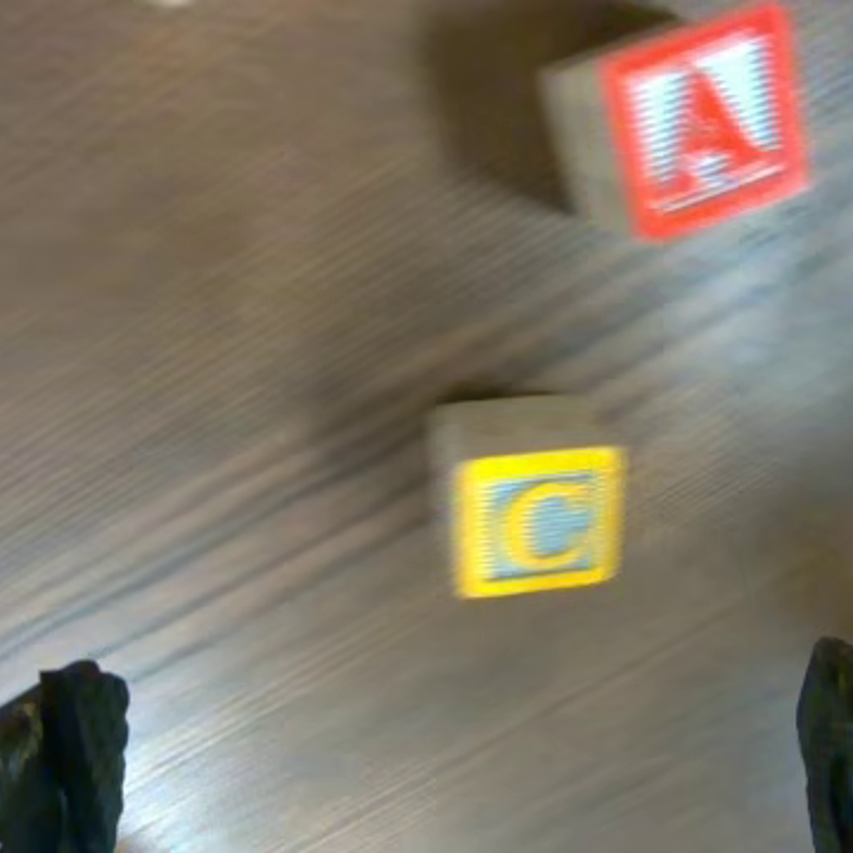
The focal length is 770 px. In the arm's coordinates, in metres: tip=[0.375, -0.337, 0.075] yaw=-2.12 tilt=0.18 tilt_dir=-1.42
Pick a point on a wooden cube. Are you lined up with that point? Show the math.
Wooden cube: at (527, 460)
Spot straight below the gripper: (384, 461)
Offset right in the image ≈ 0.024 m
Offset up in the image ≈ 0.010 m
Image right, in the arm's axes = (cos(yaw), sin(yaw)) = (cos(-2.12), sin(-2.12)) = (-0.522, -0.853)
Image up, in the arm's axes = (-sin(yaw), cos(yaw)) = (0.853, -0.522)
Move = offset right × image right + offset up × image up = 0.024 × (-0.522, -0.853) + 0.010 × (0.853, -0.522) = (-0.004, -0.026) m
New position = tip + move = (0.375, -0.337) + (-0.004, -0.026) = (0.371, -0.363) m
Distance to move = √((-0.004)² + (-0.026)²) = 0.026 m
Lined up (within 0.02 m)? 0.026 ≥ 0.02, so no
